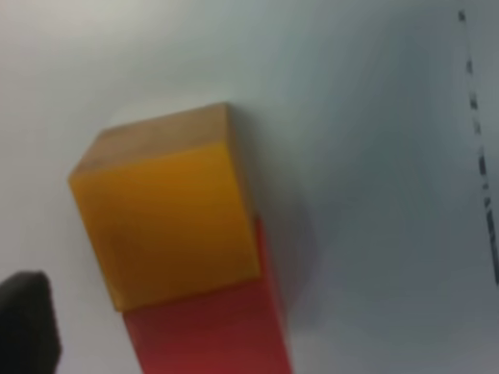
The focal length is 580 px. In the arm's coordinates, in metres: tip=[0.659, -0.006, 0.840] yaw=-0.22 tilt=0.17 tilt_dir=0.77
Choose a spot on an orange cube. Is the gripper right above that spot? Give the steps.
Orange cube: at (161, 191)
Spot straight below the gripper: (257, 214)
Error right in the picture ≈ -0.026 m
Error up in the picture ≈ 0.010 m
Picture right, in the arm's axes = (cos(yaw), sin(yaw)) = (cos(-0.22), sin(-0.22)) = (0.976, -0.218)
Picture up, in the arm's axes = (-sin(yaw), cos(yaw)) = (0.218, 0.976)
Move = error right × picture right + error up × picture up = -0.026 × (0.976, -0.218) + 0.010 × (0.218, 0.976) = (-0.023, 0.015) m
New position = tip + move = (0.659, -0.006) + (-0.023, 0.015) = (0.636, 0.009) m
Length of the move = √((-0.023)² + 0.015²) = 0.027 m
Lined up (within 0.02 m)? 0.027 ≥ 0.02, so no
